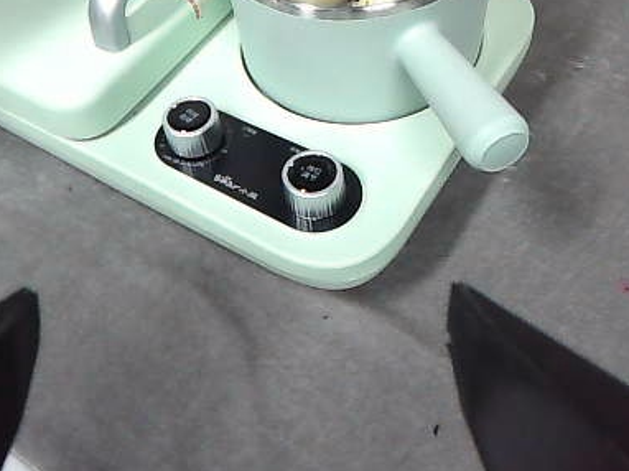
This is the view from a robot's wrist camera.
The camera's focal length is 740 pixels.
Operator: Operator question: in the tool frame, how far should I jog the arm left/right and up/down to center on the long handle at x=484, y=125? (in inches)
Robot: right by 4.3 inches, down by 1.8 inches
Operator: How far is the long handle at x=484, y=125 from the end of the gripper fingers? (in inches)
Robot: approximately 9.5 inches
